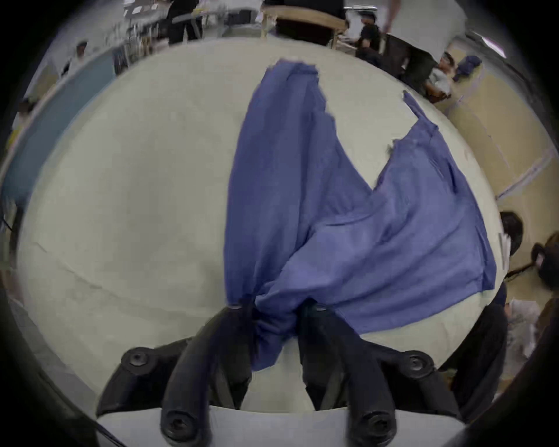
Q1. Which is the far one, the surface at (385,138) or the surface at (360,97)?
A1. surface at (360,97)

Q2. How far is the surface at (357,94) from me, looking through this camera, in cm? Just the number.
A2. 21.0

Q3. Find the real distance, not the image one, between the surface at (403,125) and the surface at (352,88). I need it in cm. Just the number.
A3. 11.4

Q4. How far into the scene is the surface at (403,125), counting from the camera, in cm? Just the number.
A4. 20.9

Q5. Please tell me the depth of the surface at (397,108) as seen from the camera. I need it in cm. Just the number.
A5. 23.4

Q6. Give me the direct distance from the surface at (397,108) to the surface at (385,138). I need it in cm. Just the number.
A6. 17.5

